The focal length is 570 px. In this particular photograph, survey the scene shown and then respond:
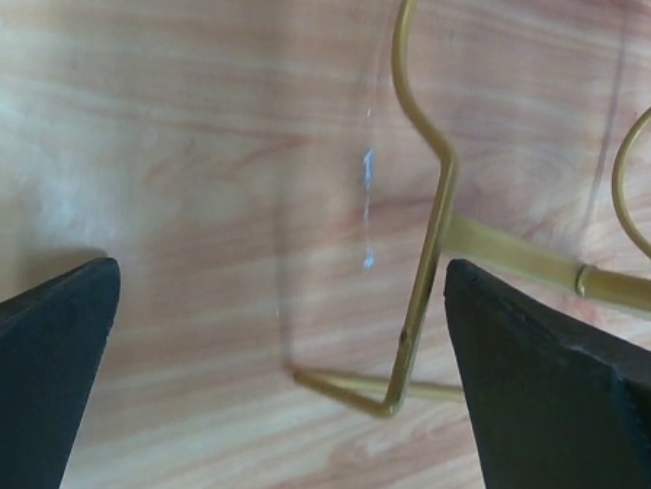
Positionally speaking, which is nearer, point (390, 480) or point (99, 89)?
point (99, 89)

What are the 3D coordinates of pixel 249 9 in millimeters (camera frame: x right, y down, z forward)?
(-23, -70, 162)

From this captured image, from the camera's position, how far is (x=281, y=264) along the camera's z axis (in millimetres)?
182

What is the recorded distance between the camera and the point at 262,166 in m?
0.173

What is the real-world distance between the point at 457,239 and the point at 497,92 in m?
0.062

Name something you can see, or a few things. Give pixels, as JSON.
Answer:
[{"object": "wine glass rack", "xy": [419, 309]}]

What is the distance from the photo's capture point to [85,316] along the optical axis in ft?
0.430

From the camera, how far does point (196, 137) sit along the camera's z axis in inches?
6.29

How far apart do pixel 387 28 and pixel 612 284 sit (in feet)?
0.365

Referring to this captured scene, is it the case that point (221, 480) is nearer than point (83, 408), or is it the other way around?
point (83, 408)

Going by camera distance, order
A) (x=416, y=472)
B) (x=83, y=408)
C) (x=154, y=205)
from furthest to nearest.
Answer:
(x=416, y=472) > (x=154, y=205) > (x=83, y=408)

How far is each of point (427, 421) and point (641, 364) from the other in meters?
0.157

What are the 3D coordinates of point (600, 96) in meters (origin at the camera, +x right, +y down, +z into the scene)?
(0.129, -0.070, 0.266)

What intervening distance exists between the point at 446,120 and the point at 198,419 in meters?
0.137

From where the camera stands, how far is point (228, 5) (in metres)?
0.158

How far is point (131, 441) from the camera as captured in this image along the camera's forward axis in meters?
0.164

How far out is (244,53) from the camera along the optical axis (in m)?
0.164

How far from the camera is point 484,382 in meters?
0.124
